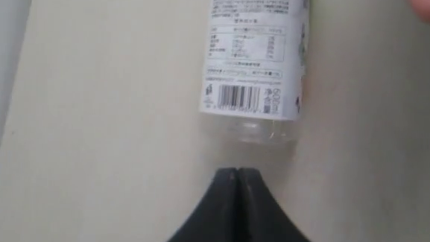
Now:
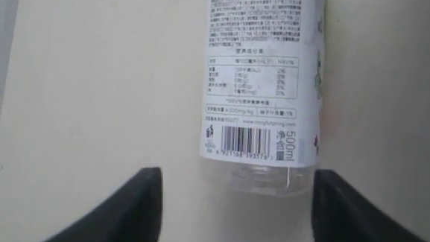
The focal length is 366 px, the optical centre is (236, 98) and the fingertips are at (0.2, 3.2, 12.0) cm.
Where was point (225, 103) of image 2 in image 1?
[223, 66]
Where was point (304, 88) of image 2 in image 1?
[289, 53]
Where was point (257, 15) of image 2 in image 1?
out of view
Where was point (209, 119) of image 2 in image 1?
[209, 79]
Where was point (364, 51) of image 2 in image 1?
[344, 29]
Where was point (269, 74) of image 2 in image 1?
[261, 41]
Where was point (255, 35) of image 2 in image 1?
[251, 7]
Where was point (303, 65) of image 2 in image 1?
[290, 33]
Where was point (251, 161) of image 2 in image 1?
[242, 114]
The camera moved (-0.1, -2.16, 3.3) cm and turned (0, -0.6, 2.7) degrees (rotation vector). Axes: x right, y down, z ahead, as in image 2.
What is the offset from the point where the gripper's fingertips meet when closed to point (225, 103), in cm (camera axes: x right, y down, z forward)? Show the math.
In image 1: (223, 66)
Lens distortion: small
Without the rotation = (223, 66) rotated by (0, 0.6, -2.7) degrees = (225, 67)
Shift in y = 67 - 103 = -36 px
Pixels from centre = 67 - 98 = -31 px
Depth = (focal length × move down - pixels from centre × move ahead) / shift = (366 × (-2.16) - (-31) × 3.3) / (-36) = (-790.56 - (-102.3)) / (-36) = -688.26 / (-36) = 19.1 cm
Right of the camera = (x - centre x) × depth / focal length = (225 - 236) × 19.1 / 366 = -0.6 cm
Down from the camera = (y - centre y) × depth / focal length = (103 - 98) × 19.1 / 366 = 0.3 cm
Offset = (right, down, depth) - fingertips = (-0.6, 0.3, 19.1) - (0.2, 3.2, 12.0) = (-0.8, -2.9, 7.1) cm
Between the fingers? no
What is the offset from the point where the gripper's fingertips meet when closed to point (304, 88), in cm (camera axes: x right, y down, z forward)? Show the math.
In image 1: (289, 53)
Lens distortion: small
Without the rotation = (289, 53) rotated by (0, 0.6, -2.7) degrees = (291, 50)
Shift in y = 50 - 88 = -38 px
Pixels from centre = 50 - 98 = -48 px
Depth = (focal length × move down - pixels from centre × move ahead) / shift = (366 × (-2.16) - (-48) × 3.3) / (-38) = (-790.56 - (-158.4)) / (-38) = -632.16 / (-38) = 16.6 cm
Right of the camera = (x - centre x) × depth / focal length = (304 - 236) × 16.6 / 366 = 3.1 cm
Down from the camera = (y - centre y) × depth / focal length = (88 - 98) × 16.6 / 366 = -0.5 cm
Offset = (right, down, depth) - fingertips = (3.1, -0.5, 16.6) - (0.2, 3.2, 12.0) = (2.9, -3.7, 4.6) cm
Between the fingers? no
